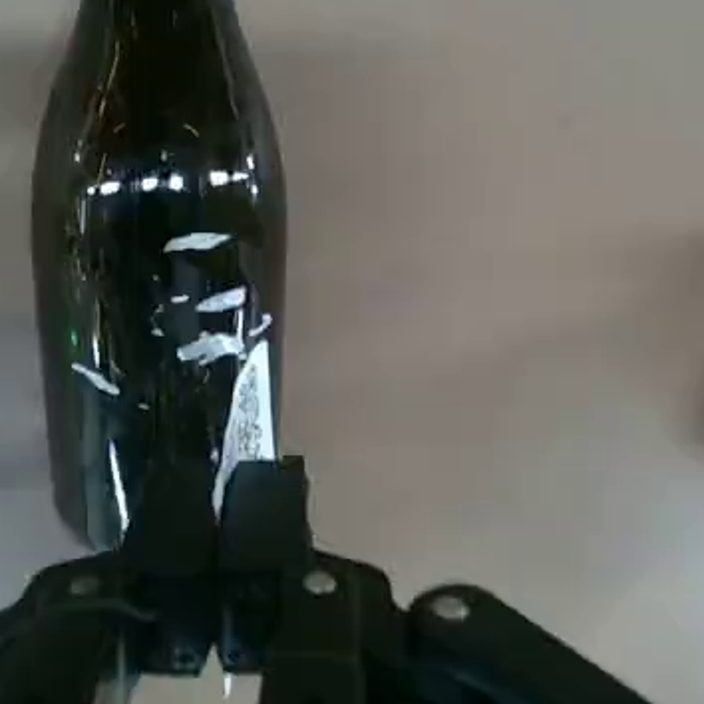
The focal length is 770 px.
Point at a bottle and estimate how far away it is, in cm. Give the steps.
Location: (158, 179)
Opposite edges: (36, 160), (279, 160)
Apparent span = 279 - 36 = 243 px
Physical span ≈ 7.9 cm
Distance from the camera = focal length * physical span / apparent span = 770 * 7.9 / 243 = 25.0 cm
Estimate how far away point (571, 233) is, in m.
0.355
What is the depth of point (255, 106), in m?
0.259
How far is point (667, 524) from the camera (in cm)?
44.9
